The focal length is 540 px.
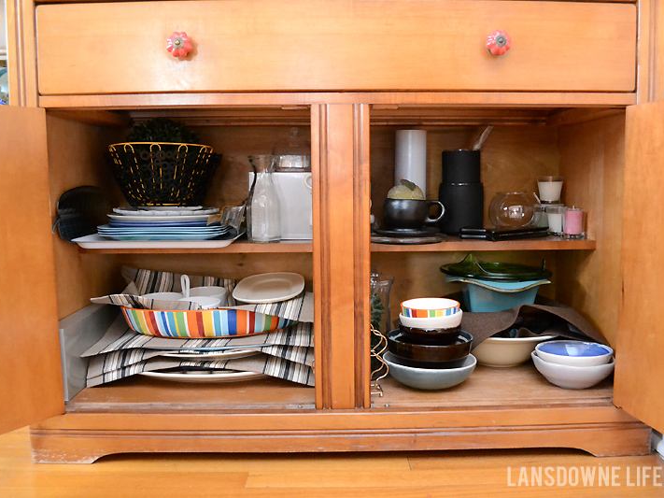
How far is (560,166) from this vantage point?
1.51 metres

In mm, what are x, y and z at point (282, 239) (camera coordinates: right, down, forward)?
(-122, -23, 1352)

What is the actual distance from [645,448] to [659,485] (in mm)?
128

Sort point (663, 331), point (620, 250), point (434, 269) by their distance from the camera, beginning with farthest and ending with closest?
point (434, 269) > point (620, 250) > point (663, 331)

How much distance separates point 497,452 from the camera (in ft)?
3.76

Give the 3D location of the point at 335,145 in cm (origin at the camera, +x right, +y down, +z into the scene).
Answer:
(1, -20, 107)

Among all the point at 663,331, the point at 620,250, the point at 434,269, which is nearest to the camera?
the point at 663,331

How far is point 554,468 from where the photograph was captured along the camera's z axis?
107 cm

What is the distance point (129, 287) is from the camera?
4.79ft

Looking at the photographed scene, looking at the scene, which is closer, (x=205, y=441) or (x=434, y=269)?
(x=205, y=441)

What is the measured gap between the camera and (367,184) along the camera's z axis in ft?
3.56

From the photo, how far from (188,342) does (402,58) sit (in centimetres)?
78

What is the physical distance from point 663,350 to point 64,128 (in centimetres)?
130

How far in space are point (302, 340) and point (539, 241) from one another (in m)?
0.60

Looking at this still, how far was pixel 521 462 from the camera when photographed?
1100 mm

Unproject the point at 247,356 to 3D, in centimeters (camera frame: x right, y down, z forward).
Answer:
(-19, 25, 126)

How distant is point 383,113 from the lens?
4.35ft

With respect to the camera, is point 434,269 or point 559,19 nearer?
point 559,19

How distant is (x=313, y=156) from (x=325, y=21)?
26 centimetres

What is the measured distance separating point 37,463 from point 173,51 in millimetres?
877

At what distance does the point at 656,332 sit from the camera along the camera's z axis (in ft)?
3.25

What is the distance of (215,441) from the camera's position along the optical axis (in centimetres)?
112

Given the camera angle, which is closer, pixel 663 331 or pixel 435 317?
pixel 663 331
